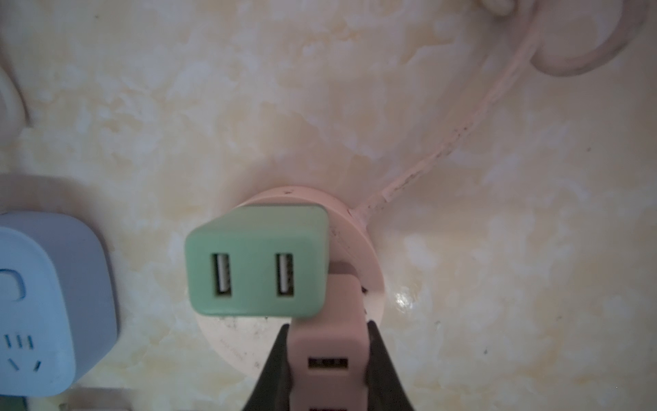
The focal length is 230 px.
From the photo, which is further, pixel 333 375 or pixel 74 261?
pixel 74 261

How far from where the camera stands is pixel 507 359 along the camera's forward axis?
13.9 cm

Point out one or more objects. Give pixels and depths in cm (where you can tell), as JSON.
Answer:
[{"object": "pink plug", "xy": [327, 355], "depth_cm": 6.9}, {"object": "green plug", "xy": [256, 263], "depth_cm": 6.8}, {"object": "pink cord", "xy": [444, 142]}]

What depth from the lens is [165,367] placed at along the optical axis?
0.478ft

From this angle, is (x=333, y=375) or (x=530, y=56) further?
(x=530, y=56)

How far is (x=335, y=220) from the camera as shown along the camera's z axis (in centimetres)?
9.8

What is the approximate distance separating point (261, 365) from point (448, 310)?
105mm

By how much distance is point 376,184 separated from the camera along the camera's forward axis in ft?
0.382

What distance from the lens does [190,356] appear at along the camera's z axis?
14.3 cm

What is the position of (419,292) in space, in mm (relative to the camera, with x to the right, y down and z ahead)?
(52, 45, 129)

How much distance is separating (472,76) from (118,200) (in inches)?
7.28

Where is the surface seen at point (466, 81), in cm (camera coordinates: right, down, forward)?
(6.4, -5.4, 10.5)

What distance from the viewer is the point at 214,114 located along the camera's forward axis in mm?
111

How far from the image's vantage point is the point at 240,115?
111 mm

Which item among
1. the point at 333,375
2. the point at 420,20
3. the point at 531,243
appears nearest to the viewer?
the point at 333,375

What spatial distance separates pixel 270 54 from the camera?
0.342 ft

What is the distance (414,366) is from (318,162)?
0.130 m

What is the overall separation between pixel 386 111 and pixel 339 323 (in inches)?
3.48
